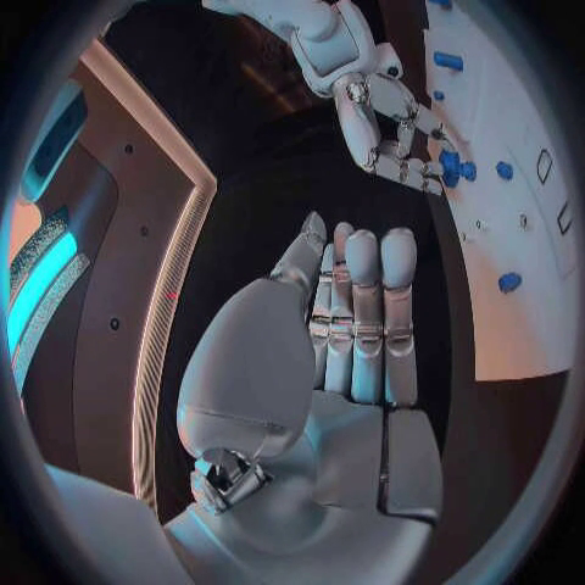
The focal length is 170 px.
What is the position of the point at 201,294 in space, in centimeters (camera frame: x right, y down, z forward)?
(-57.3, 0.8, 90.5)

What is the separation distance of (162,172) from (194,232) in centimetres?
46.0

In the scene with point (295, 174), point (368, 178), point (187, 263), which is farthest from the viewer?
point (187, 263)

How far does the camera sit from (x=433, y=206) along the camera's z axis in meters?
0.26

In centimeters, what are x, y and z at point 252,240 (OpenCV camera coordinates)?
(-22.9, -22.0, 83.8)

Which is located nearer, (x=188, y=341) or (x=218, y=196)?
(x=188, y=341)

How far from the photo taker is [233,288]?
31.46 inches

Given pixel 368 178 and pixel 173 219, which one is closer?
pixel 368 178

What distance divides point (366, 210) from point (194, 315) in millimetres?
1023

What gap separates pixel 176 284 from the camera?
1.01 meters

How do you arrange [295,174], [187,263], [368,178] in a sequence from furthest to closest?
[187,263], [295,174], [368,178]

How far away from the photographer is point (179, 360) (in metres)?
0.84

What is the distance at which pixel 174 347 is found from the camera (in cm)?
89.8

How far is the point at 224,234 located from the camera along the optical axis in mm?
978

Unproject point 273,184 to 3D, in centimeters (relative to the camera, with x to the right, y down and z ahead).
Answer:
(-13.6, -52.2, 91.0)

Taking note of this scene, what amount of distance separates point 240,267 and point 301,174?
52.6 centimetres

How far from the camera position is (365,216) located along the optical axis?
2.007 feet

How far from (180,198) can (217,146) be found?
0.42 meters

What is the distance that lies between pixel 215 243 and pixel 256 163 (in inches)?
21.97

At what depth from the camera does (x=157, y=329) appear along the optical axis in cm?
88.2

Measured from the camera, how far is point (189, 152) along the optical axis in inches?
38.24

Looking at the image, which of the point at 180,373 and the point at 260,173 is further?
the point at 260,173

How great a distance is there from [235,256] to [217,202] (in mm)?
612
